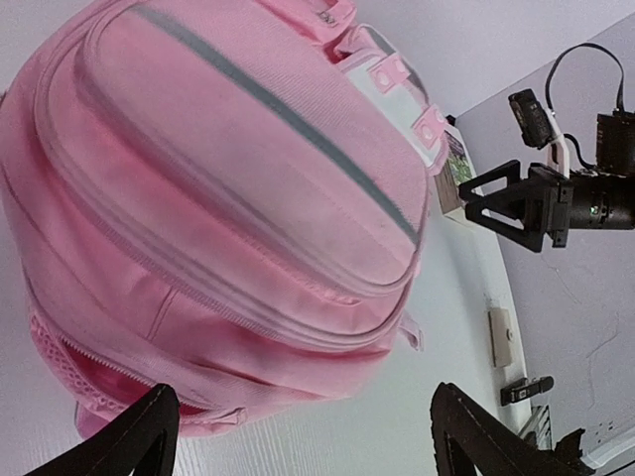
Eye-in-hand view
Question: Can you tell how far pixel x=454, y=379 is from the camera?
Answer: That's 41.6 centimeters.

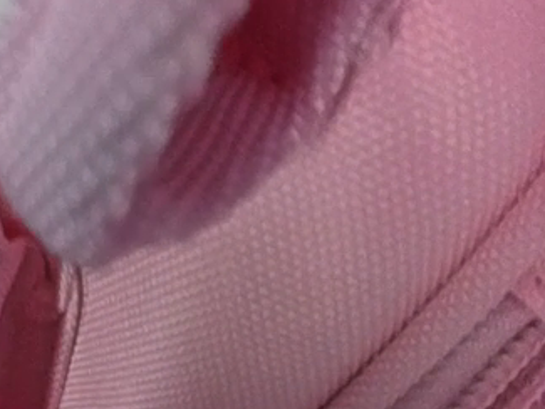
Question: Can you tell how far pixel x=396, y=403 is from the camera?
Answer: That's 6.5 centimeters.

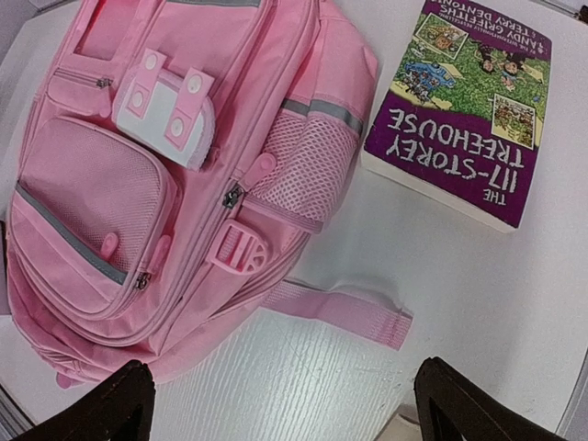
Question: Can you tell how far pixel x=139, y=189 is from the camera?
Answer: That's 21.3 centimeters.

